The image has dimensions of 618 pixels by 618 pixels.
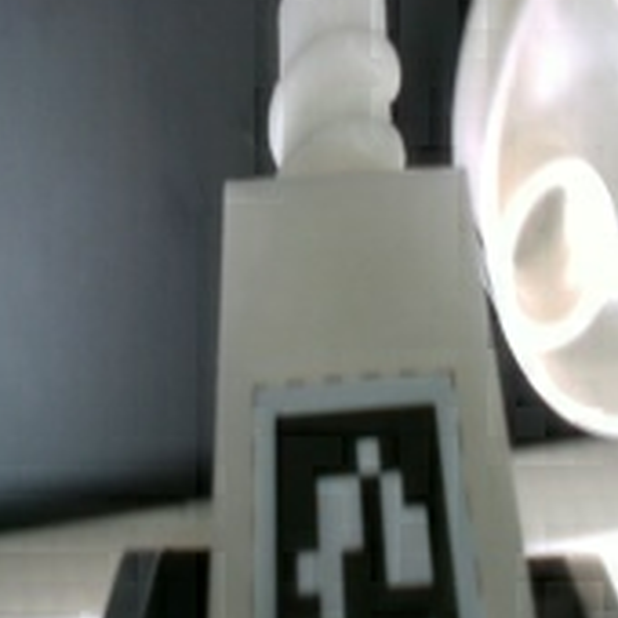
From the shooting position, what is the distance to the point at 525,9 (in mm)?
142

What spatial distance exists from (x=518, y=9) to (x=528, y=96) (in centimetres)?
2.4

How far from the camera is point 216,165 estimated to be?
18.1cm

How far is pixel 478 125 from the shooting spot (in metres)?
0.167

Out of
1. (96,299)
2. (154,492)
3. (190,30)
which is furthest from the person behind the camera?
(154,492)

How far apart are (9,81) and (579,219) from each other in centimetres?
17.1

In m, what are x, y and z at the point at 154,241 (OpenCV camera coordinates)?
(-0.050, -0.012, 0.188)

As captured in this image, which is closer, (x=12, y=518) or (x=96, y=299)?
(x=96, y=299)

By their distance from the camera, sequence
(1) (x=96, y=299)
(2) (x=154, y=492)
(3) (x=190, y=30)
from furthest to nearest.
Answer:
(2) (x=154, y=492), (1) (x=96, y=299), (3) (x=190, y=30)

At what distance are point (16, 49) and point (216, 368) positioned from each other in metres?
0.083

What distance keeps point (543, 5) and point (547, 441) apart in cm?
9.2

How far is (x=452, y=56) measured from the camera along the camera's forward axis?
6.85 inches

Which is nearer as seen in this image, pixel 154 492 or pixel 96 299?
pixel 96 299

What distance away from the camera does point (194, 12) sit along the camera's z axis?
169mm

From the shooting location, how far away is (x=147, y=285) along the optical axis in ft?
0.629

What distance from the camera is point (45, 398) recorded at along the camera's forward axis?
0.202 metres

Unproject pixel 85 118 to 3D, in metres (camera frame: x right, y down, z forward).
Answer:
(-0.069, -0.033, 0.177)

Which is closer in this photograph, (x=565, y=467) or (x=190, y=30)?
(x=190, y=30)

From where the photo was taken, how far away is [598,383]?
0.592ft

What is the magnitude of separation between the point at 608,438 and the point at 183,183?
0.520ft

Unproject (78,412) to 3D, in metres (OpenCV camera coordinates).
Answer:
(-0.081, 0.020, 0.204)

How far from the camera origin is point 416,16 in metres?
0.171

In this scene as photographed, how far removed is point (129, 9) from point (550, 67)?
124 mm
